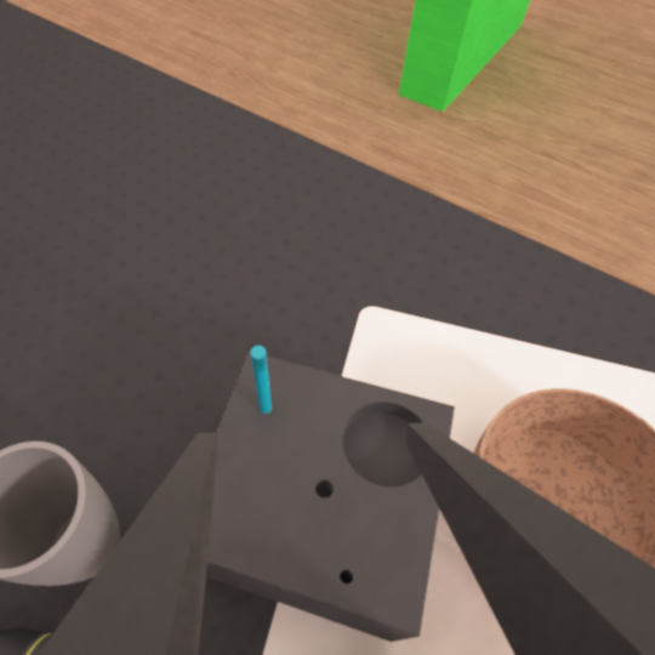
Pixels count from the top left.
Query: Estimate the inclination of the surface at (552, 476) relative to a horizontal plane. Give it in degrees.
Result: 0
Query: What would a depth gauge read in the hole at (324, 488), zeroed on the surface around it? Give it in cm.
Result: 1.2
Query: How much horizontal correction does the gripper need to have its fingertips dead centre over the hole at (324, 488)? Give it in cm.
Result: 1.0
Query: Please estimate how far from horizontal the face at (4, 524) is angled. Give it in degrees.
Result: 85
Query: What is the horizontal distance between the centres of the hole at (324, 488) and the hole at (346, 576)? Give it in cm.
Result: 3.8
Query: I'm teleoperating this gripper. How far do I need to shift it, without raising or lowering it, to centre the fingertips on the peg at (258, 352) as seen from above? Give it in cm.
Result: 5.1
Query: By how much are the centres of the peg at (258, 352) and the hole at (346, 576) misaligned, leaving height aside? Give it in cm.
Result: 8.6
